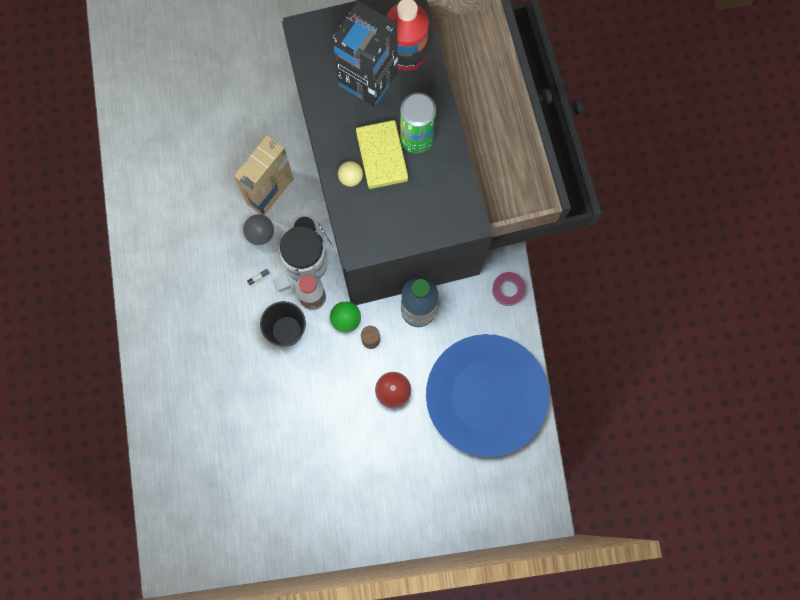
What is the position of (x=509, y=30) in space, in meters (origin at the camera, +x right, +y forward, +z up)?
(0.183, 1.858, 0.451)

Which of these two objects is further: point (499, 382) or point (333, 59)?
point (499, 382)

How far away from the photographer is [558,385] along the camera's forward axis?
9.305 ft

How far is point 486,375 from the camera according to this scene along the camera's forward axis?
2.002 metres

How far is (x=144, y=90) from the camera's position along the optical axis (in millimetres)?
2110

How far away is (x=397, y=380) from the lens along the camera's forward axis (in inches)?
76.63

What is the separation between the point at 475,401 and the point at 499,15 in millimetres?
673

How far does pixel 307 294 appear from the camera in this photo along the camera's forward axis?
75.90 inches

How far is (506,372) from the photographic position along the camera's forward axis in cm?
200.3

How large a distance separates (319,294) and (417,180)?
0.298m

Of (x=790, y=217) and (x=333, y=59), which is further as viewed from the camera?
(x=790, y=217)

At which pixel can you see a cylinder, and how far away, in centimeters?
[370,337], 196.3 centimeters

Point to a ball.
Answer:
(350,173)

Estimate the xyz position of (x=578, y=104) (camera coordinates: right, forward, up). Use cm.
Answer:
(31.2, 194.2, 34.2)

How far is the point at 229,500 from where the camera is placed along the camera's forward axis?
196.2 centimetres

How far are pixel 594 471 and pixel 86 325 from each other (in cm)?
135.0

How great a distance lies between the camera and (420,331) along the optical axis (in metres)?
2.021

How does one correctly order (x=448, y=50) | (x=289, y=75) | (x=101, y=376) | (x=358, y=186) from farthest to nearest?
1. (x=101, y=376)
2. (x=289, y=75)
3. (x=448, y=50)
4. (x=358, y=186)

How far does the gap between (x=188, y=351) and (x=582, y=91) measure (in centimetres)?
146.7
